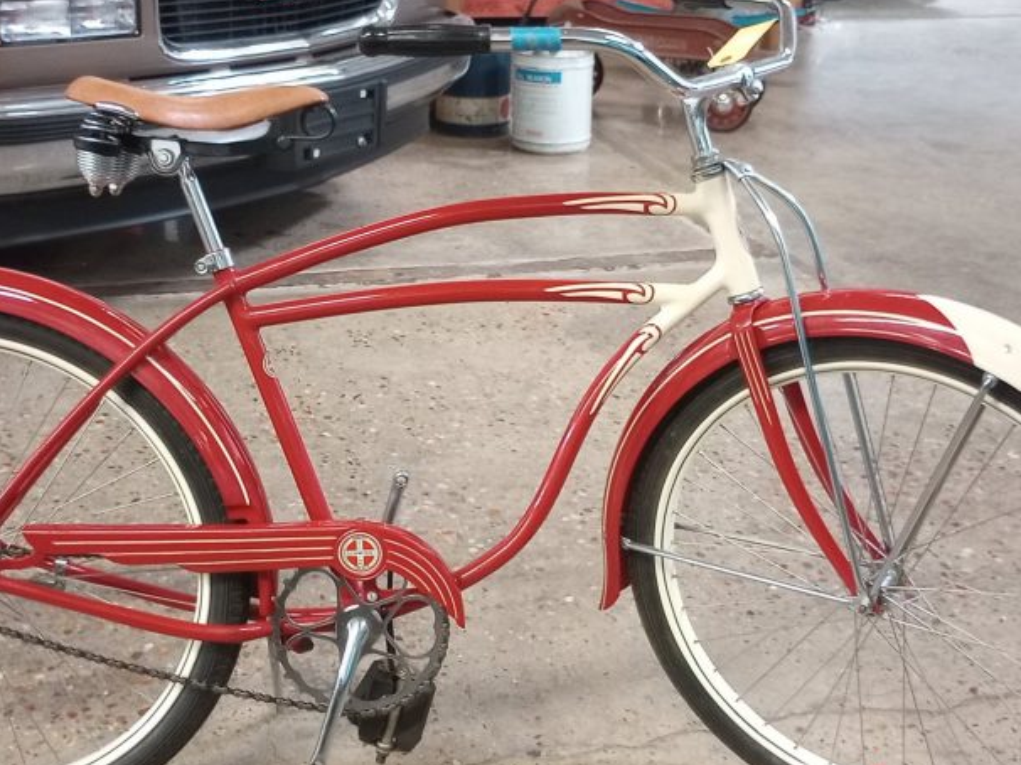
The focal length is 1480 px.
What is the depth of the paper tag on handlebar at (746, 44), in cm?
210.9
